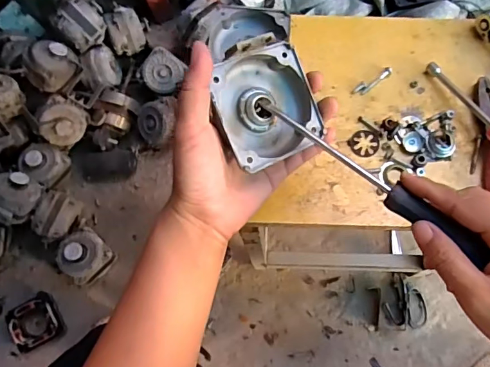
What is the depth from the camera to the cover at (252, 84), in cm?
34.8
